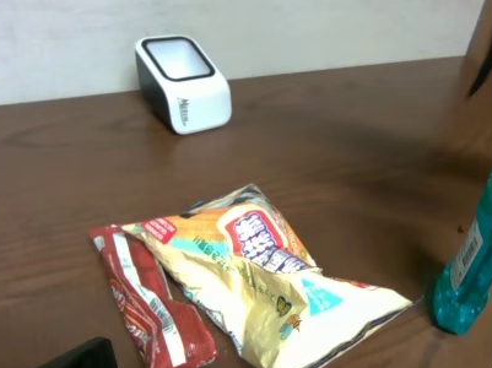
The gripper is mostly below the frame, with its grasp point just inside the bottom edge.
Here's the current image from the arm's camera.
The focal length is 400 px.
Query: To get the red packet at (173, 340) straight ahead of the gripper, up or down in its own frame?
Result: In the gripper's frame, the vertical direction toward the red packet at (173, 340) is down.
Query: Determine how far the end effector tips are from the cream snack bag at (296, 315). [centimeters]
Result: From the fingertips, the distance to the cream snack bag at (296, 315) comes to 15.0 centimeters.
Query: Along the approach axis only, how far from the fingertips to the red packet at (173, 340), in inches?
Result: The forward distance from the fingertips along the tool axis to the red packet at (173, 340) is 4.9 inches.
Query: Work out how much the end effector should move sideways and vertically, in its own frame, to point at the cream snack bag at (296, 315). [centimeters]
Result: The in-plane displacement from the gripper axis to the cream snack bag at (296, 315) amounts to 0.4 centimeters left and 8.7 centimeters down.
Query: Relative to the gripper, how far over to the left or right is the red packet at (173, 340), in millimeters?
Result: The sideways correction needed to align the end effector with the red packet at (173, 340) is 83 millimeters left.
